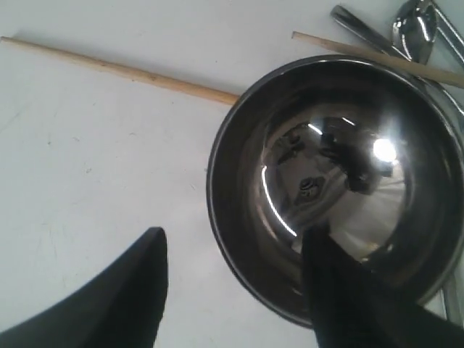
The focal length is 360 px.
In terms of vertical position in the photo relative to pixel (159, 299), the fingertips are further up.
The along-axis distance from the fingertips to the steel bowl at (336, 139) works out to 0.075 meters.
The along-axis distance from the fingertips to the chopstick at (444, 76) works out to 0.132 meters.
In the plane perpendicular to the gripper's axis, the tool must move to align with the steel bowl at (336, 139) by 0.052 meters right and 0.016 meters up.
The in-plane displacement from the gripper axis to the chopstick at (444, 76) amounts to 0.134 meters right and 0.040 meters up.
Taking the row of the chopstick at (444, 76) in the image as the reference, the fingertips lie below it.
